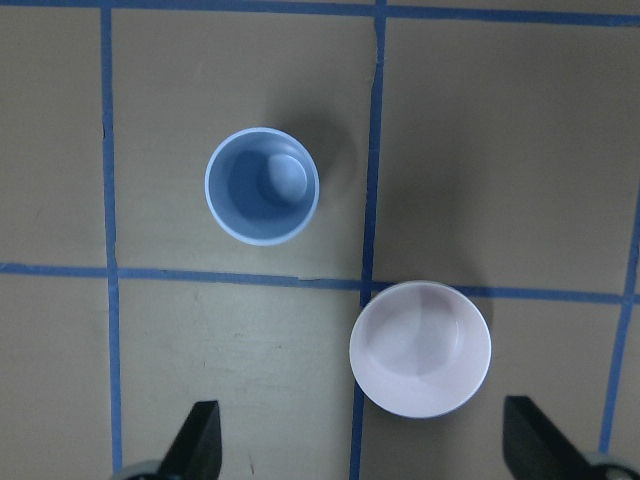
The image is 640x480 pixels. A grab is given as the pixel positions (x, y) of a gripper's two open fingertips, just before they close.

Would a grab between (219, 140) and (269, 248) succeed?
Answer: Yes

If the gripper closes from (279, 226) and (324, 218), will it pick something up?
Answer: No

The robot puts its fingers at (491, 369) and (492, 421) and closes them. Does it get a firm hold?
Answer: No

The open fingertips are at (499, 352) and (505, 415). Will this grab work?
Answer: No

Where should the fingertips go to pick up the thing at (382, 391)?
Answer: [[418, 420], [423, 364]]

